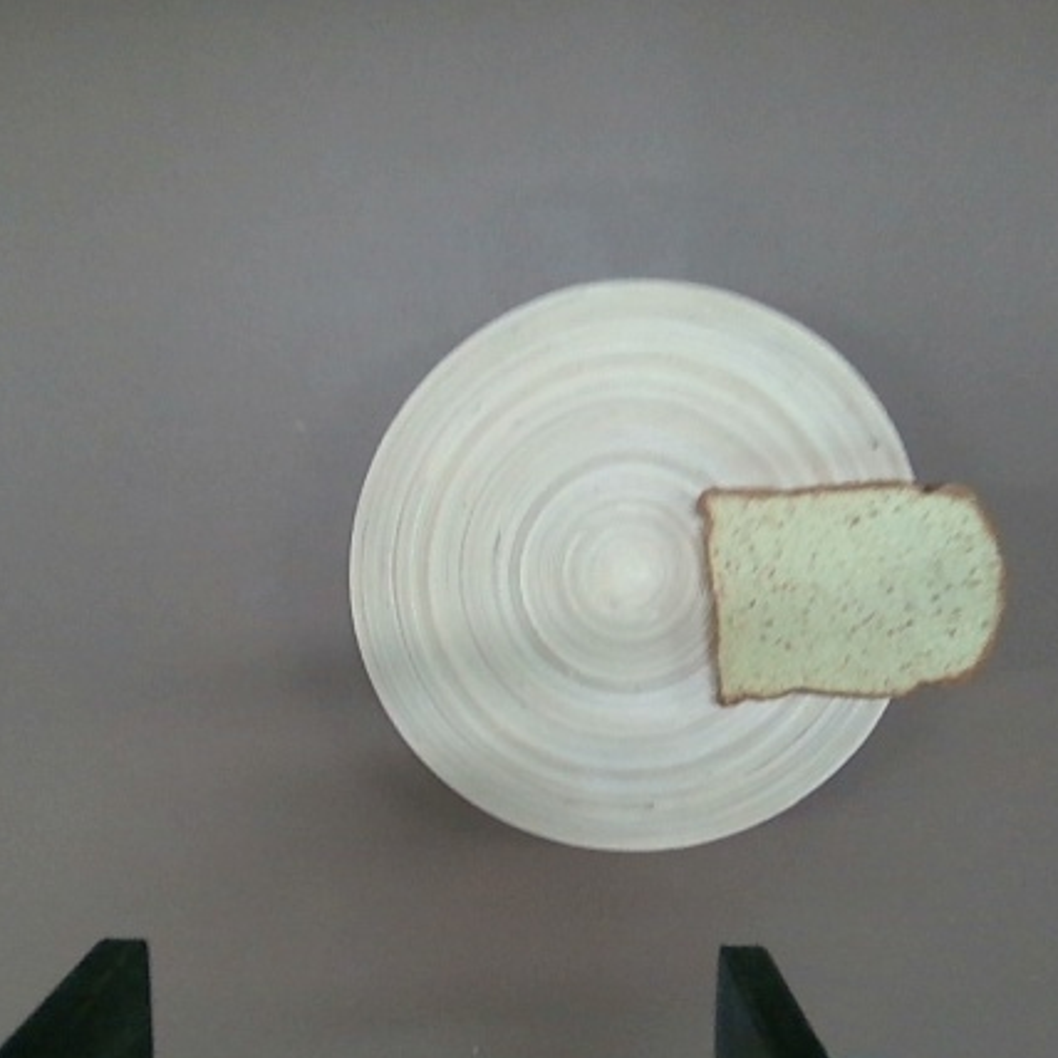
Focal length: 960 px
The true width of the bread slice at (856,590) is 13.7 cm.
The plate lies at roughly 52.6 cm from the camera.
